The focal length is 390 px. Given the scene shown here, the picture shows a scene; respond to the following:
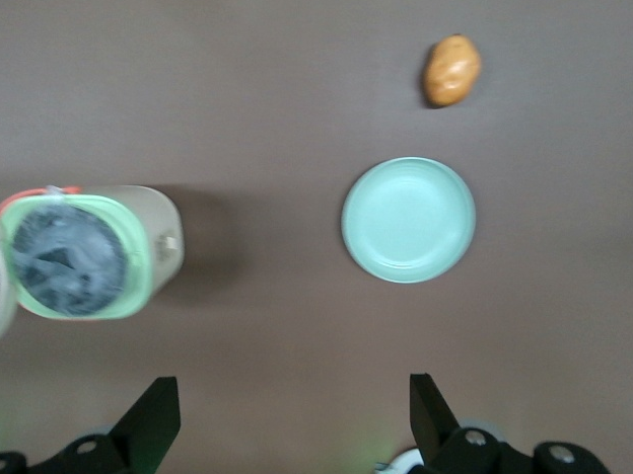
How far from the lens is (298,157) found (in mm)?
608

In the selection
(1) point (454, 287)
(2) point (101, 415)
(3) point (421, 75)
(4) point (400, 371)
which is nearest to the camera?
(3) point (421, 75)

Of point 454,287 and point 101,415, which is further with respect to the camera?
point 101,415

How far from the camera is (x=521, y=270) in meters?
0.635

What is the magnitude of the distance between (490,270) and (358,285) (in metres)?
0.218

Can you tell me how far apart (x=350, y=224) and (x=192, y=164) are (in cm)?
26.6

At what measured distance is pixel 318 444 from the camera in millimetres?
732

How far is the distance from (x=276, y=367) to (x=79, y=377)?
0.366m

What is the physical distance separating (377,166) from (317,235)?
14.7 centimetres

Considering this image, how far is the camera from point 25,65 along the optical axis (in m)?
0.593

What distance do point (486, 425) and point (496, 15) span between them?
68.7 cm

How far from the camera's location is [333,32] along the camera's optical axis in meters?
0.563

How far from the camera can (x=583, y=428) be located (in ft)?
2.304

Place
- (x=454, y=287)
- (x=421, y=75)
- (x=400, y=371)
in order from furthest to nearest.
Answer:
(x=400, y=371)
(x=454, y=287)
(x=421, y=75)

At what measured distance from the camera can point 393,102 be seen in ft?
1.910

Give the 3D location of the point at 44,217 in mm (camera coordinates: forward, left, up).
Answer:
(456, 317, 23)

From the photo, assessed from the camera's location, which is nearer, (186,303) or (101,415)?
(186,303)

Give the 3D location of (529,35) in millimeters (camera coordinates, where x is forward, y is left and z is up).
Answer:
(552, -306, 290)

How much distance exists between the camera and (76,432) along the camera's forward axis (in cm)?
74.9

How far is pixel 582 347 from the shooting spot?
2.176 feet

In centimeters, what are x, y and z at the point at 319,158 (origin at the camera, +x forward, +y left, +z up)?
(60.7, -0.4, 12.2)

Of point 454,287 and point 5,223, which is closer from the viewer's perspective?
point 5,223

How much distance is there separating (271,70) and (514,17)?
1.173ft
